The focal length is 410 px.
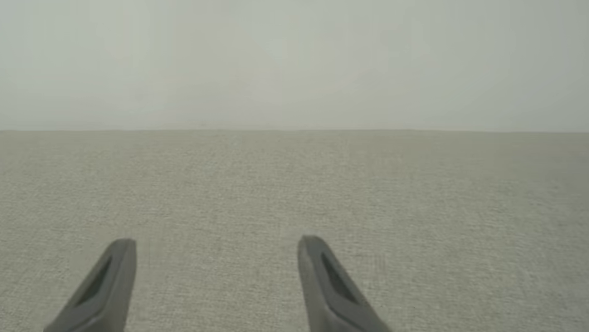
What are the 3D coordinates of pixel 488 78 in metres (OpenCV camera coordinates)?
(0.234, -0.103, 0.564)

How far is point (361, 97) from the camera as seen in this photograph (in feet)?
1.95

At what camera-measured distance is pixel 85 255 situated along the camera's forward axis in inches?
10.14

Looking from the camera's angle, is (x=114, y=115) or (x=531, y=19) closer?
(x=531, y=19)

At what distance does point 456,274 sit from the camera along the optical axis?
0.804ft

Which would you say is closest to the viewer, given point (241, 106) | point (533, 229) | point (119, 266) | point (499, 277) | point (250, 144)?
point (119, 266)

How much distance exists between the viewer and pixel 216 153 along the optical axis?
38.5cm

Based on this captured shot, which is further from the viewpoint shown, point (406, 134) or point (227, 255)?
point (406, 134)

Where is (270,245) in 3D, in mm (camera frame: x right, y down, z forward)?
(-16, 52, 265)

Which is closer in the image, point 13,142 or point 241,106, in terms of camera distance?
point 13,142

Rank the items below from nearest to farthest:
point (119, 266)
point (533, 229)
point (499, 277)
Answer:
1. point (119, 266)
2. point (499, 277)
3. point (533, 229)

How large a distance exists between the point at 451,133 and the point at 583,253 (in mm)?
174

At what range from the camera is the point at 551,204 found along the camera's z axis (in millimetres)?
306

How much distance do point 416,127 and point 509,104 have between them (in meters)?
0.11

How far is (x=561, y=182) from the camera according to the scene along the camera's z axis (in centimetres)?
33.3

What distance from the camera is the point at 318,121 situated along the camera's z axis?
24.15 inches

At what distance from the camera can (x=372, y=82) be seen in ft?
1.91

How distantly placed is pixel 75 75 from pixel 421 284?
605mm

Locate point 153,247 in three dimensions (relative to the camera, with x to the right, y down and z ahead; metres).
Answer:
(-0.095, 0.054, 0.263)

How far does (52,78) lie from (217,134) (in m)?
0.38

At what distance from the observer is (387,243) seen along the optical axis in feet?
0.88

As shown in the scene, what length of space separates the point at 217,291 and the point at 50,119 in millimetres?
598

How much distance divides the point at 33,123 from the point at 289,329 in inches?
26.54
